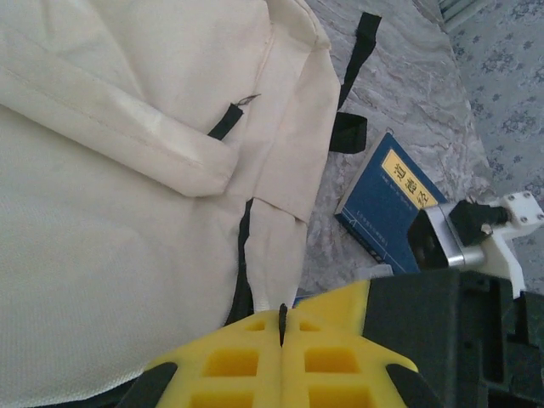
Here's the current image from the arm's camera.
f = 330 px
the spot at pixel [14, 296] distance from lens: 0.159 m
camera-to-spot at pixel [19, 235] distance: 0.167 m
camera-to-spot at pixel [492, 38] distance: 0.579 m
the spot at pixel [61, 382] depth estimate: 0.159 m
